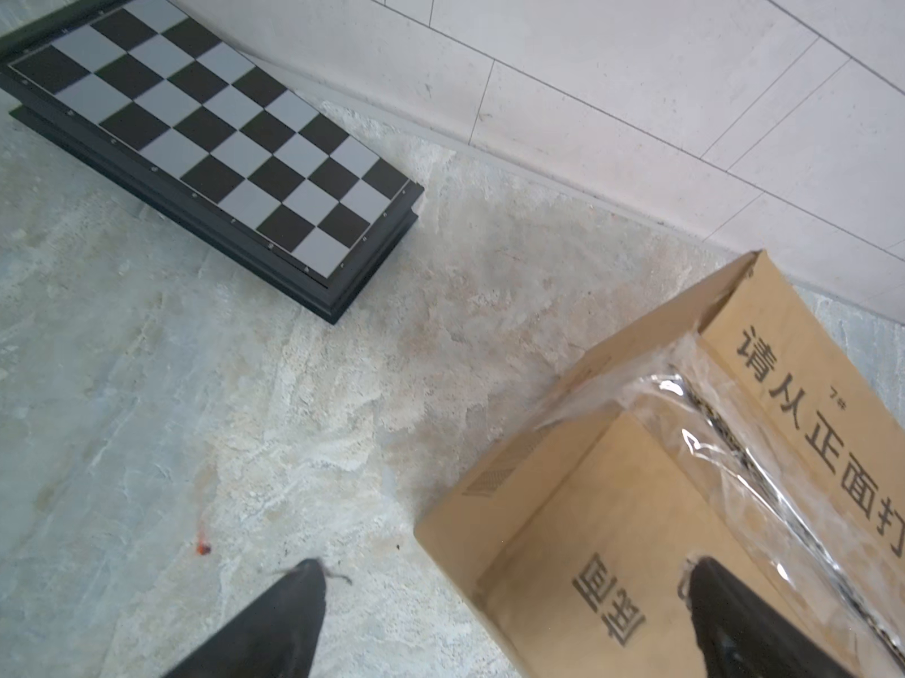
The approach depth from the fingertips to the checkered board @ (137, 72) is about 26 cm.
The lateral offset of the checkered board @ (137, 72) from the gripper fingertips is 25 cm to the left.
